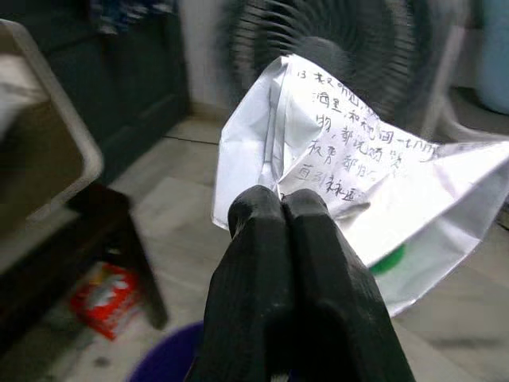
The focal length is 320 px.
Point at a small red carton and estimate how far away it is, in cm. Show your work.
Location: (106, 302)
Endpoints: (89, 282), (131, 317)
Span in pixels = √((131 - 89)² + (317 - 282)²) = 55 px
Actual span ≈ 14.4 cm
Depth = focal length × actual span / span in pixels = 320 × 14.4 / 55 = 83.8 cm
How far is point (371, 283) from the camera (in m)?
0.063
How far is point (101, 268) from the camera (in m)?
0.829
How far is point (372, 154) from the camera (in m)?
0.131
